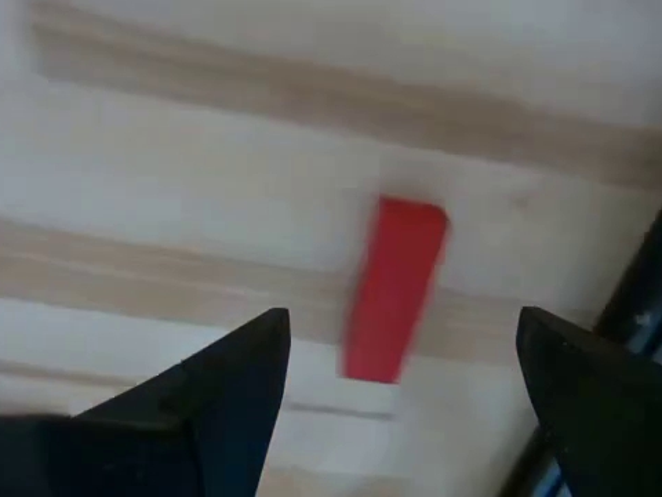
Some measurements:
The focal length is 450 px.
Q1. Give the distance from the end effector fingertips to the red bar at pixel [395, 289].
A1. 6.3 centimetres

